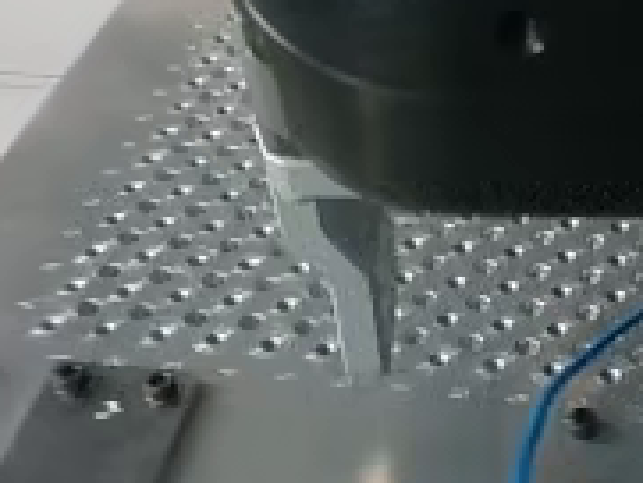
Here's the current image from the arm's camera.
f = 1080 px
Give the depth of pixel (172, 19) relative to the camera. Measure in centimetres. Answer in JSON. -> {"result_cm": 57.1}
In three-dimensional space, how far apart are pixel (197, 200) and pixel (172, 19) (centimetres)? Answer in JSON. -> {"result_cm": 15.1}
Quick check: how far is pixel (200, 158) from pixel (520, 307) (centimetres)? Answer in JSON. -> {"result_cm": 16.3}
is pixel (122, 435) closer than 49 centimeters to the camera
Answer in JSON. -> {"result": true}
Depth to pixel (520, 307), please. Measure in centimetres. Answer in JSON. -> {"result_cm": 38.8}
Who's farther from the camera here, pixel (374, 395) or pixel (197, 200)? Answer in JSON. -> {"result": "pixel (197, 200)"}
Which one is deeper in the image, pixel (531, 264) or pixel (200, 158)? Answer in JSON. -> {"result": "pixel (200, 158)"}
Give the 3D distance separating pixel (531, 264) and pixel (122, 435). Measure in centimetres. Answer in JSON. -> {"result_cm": 15.9}
